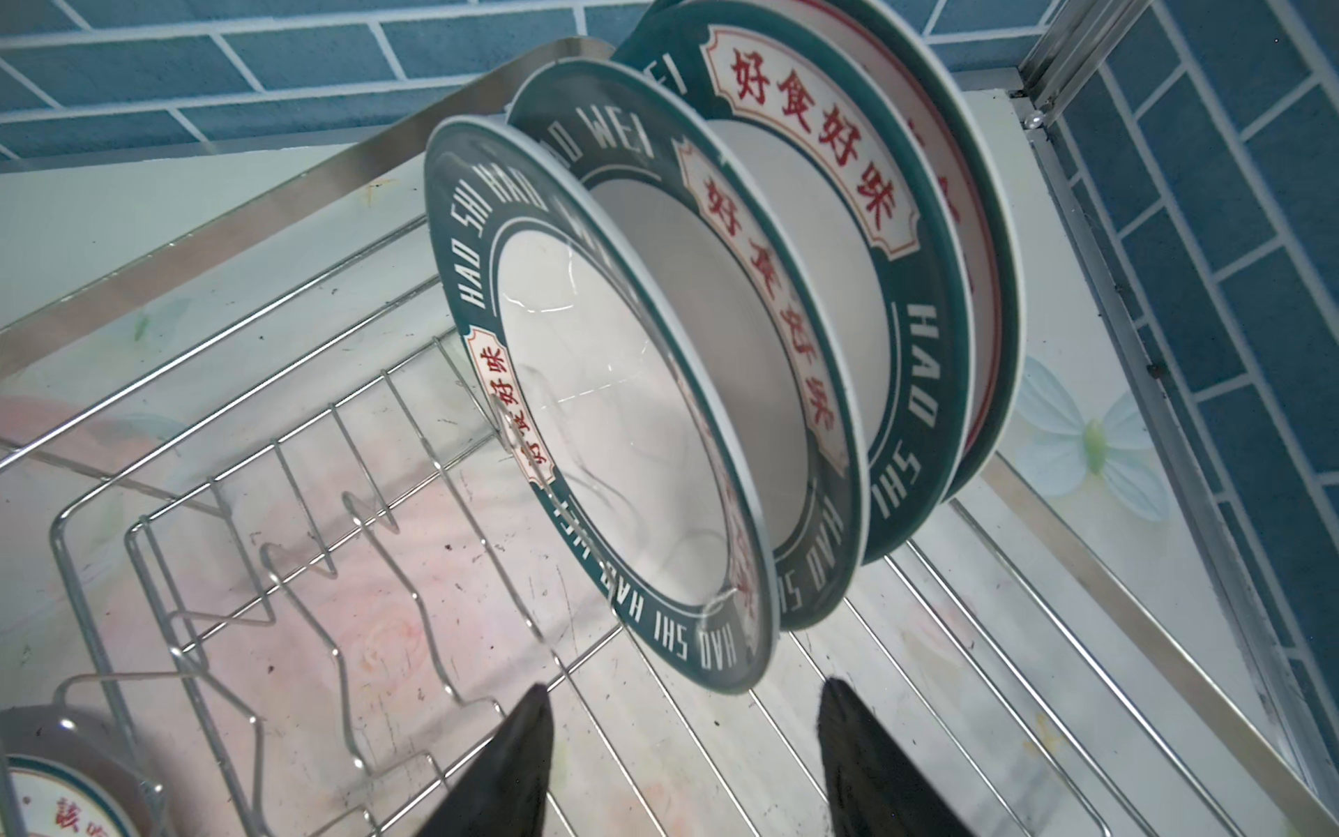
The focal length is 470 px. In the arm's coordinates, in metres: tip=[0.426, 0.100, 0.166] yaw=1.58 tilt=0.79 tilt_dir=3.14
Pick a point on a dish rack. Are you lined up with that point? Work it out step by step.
Dish rack: pixel (323, 600)
Spot straight below the gripper: (673, 666)
Gap right in the image ~ -0.177 m
Gap up in the image ~ 0.023 m
Image right, in the arm's axes = (cos(yaw), sin(yaw)) = (cos(1.58), sin(1.58)) = (-0.009, 1.000)
Image up, in the arm's axes = (-sin(yaw), cos(yaw)) = (-1.000, -0.009)
Move = gap right * image right + gap up * image up = -0.177 * (-0.009, 1.000) + 0.023 * (-1.000, -0.009) = (-0.021, -0.177) m
New position = tip + move = (0.426, 0.100) + (-0.021, -0.177) = (0.405, -0.077) m
Length of the move = sqrt((-0.021)**2 + (-0.177)**2) = 0.178 m
Lined up (within 0.02 m)? 0.178 >= 0.02, so no
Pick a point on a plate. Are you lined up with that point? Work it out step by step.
Plate: pixel (634, 144)
Spot straight below the gripper: (673, 666)
Gap right in the image ~ -0.008 m
Gap up in the image ~ 0.111 m
Image right, in the arm's axes = (cos(yaw), sin(yaw)) = (cos(1.58), sin(1.58)) = (-0.009, 1.000)
Image up, in the arm's axes = (-sin(yaw), cos(yaw)) = (-1.000, -0.009)
Move = gap right * image right + gap up * image up = -0.008 * (-0.009, 1.000) + 0.111 * (-1.000, -0.009) = (-0.111, -0.009) m
New position = tip + move = (0.426, 0.100) + (-0.111, -0.009) = (0.315, 0.091) m
Length of the move = sqrt((-0.111)**2 + (-0.009)**2) = 0.111 m
Lined up (within 0.02 m)? 0.111 >= 0.02, so no
